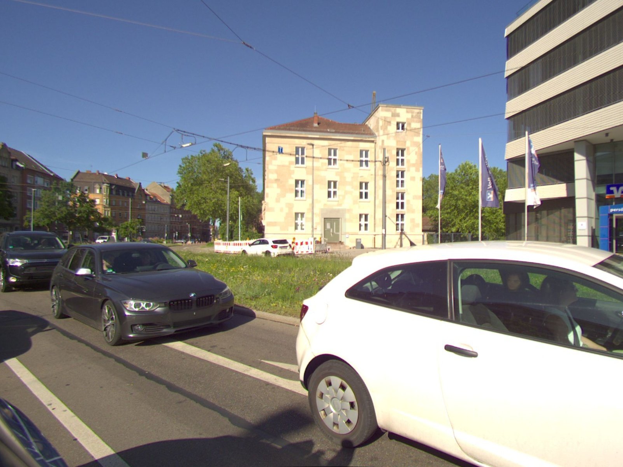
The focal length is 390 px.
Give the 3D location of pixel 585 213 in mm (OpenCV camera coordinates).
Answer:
(19925, -1406, 27356)

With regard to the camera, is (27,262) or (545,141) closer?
(27,262)

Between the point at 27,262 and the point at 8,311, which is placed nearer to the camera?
the point at 8,311

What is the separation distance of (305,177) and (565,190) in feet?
80.0

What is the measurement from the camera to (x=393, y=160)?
42113 mm

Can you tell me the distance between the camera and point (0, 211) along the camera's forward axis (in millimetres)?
48411

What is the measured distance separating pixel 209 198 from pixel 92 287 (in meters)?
58.1

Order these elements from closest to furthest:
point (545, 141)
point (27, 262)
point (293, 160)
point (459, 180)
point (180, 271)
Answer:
point (180, 271) < point (27, 262) < point (545, 141) < point (293, 160) < point (459, 180)

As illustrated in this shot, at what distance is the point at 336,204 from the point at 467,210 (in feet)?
104

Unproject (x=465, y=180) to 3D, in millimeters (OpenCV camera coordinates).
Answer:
(27144, -9074, 67463)

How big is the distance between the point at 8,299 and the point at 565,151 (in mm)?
35270

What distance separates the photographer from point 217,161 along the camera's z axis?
65507 millimetres

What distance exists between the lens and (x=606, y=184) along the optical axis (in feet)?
90.9

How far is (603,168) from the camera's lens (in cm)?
2823

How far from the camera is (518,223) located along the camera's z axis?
36735mm

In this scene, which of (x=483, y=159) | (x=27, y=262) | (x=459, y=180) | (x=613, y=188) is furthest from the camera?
(x=459, y=180)

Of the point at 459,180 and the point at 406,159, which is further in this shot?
the point at 459,180

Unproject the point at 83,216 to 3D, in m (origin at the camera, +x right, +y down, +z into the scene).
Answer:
(-42.00, -2.99, 73.95)

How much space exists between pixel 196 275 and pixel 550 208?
3447 cm

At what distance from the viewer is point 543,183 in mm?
31572

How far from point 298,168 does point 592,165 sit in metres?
26.6

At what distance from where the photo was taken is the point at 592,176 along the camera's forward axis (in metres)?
28.4

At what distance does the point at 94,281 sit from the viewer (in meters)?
5.99
